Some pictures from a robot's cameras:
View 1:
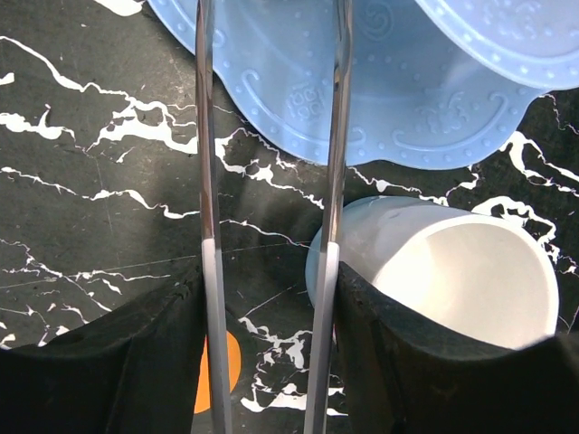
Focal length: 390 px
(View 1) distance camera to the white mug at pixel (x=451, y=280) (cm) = 20.8
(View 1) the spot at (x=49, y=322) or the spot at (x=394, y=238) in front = spot at (x=394, y=238)
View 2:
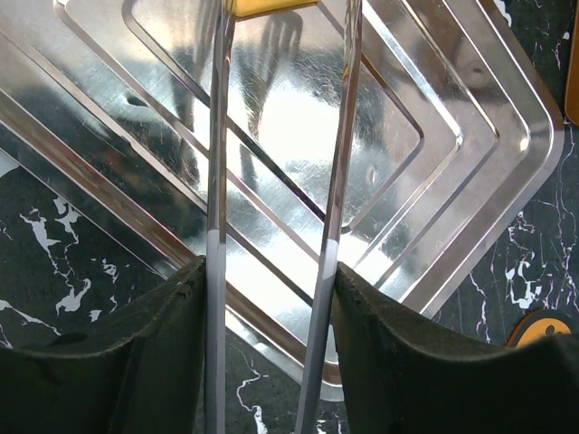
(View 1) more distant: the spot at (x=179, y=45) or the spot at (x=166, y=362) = spot at (x=179, y=45)
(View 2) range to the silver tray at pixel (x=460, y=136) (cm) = 26.7
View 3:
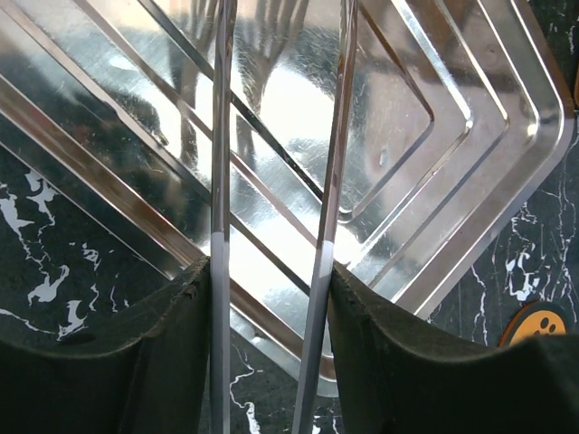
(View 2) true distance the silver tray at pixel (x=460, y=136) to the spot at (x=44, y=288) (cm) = 26.9
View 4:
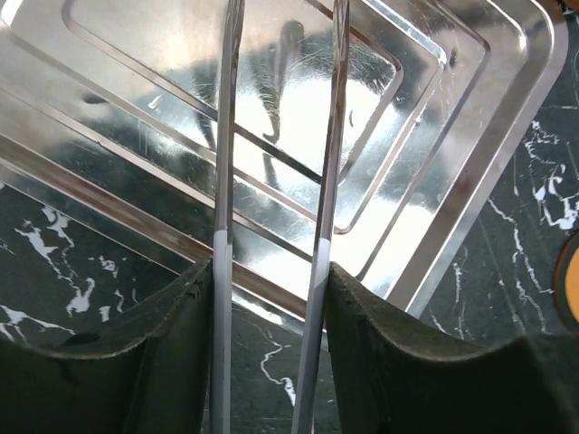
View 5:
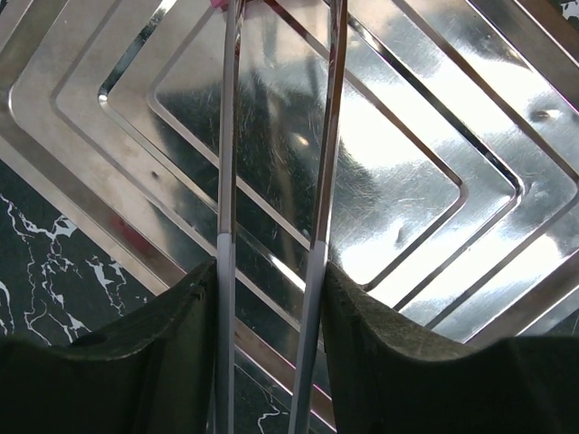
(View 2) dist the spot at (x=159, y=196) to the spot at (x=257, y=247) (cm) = 6.3
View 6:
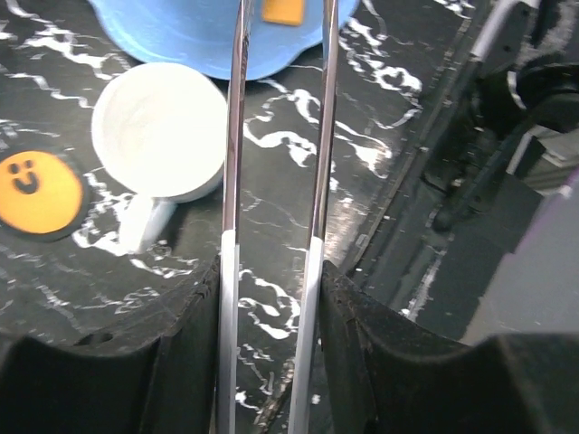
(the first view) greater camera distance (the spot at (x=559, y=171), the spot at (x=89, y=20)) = spot at (x=559, y=171)
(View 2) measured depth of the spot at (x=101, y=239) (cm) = 20.4
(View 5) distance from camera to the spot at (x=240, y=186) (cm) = 23.2
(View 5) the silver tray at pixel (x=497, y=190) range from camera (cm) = 22.2
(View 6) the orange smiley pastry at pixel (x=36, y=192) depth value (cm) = 31.8
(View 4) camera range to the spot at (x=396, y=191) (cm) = 24.7
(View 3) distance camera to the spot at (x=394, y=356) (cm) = 6.5
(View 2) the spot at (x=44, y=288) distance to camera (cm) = 19.8
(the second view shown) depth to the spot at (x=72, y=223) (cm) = 19.9
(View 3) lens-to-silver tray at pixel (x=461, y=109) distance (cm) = 24.9
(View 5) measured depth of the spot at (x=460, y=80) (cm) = 21.2
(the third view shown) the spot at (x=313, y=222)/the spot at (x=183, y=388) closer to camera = spot at (x=183, y=388)
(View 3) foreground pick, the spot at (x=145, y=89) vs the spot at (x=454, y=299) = spot at (x=145, y=89)
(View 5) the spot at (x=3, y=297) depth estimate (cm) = 26.2
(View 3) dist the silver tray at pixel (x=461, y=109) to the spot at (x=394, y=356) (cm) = 22.4
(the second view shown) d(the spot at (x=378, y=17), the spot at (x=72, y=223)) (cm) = 21.0
